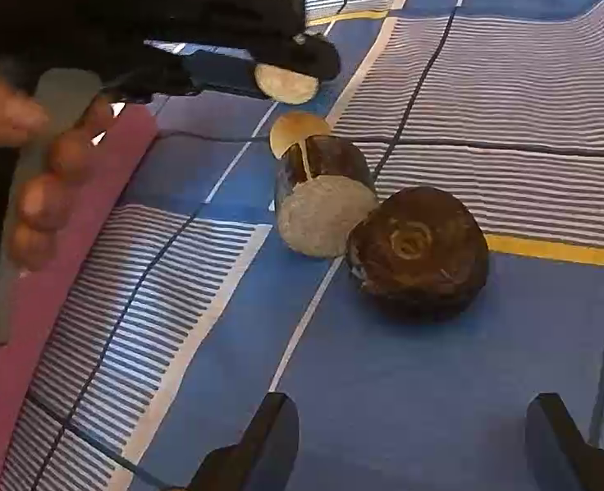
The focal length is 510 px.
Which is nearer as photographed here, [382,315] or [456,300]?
[456,300]

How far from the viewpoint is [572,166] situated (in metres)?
0.159

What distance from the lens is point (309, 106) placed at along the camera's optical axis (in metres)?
0.247

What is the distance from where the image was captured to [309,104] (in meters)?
0.248

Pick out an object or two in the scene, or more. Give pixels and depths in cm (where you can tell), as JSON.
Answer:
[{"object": "dark brown round fruit", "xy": [420, 254], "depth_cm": 13.7}, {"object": "dark cut cylinder", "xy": [324, 196], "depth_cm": 15.8}, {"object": "pink tray", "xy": [12, 352]}, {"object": "small tan round fruit", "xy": [297, 124], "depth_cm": 20.8}]

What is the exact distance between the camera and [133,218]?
23.9cm

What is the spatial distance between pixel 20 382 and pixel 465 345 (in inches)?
7.08

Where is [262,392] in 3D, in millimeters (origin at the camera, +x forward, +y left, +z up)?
(150, 13, -44)

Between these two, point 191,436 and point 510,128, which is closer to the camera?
point 191,436

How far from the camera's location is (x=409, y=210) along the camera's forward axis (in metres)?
0.147

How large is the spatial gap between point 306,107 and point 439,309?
0.147 m

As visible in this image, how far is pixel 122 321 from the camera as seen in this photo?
0.195 metres

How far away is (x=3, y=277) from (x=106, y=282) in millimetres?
87

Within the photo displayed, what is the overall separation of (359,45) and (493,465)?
0.230 m

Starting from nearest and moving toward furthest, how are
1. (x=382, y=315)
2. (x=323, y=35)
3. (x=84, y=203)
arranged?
(x=382, y=315) → (x=84, y=203) → (x=323, y=35)

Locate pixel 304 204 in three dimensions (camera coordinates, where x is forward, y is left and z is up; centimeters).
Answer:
(15.9, -0.1, 1.3)

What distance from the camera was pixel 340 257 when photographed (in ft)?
0.573

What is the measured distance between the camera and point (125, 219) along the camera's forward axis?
0.242 metres
